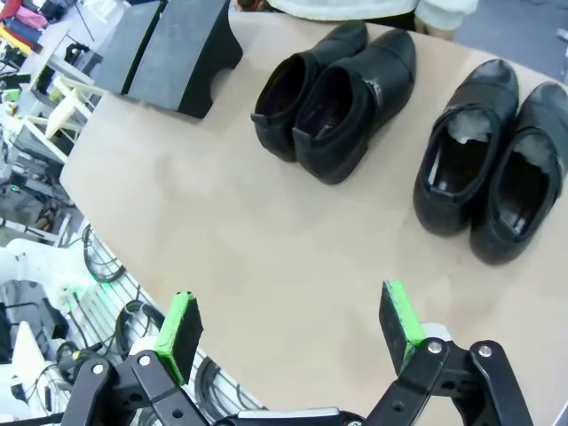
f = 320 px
farther from viewpoint point (27, 304) vs point (34, 82) = point (27, 304)
point (253, 316) compared to point (25, 222), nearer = point (253, 316)
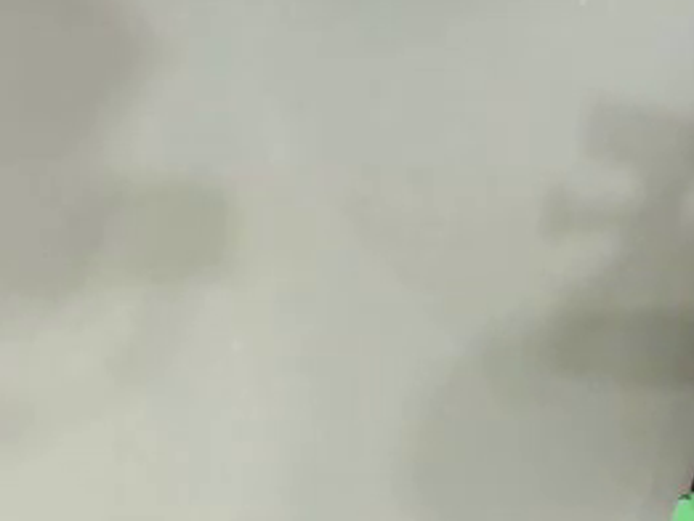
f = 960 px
farther from viewpoint point (192, 349) vs point (647, 378) = point (647, 378)
point (384, 495) compared to point (240, 195), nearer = point (240, 195)
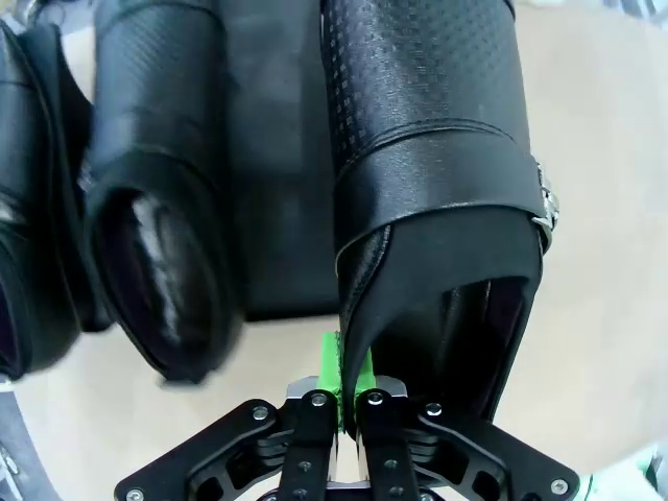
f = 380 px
farther from viewpoint point (31, 408) vs point (64, 307) = point (31, 408)
point (120, 302) compared to point (121, 449), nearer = point (120, 302)
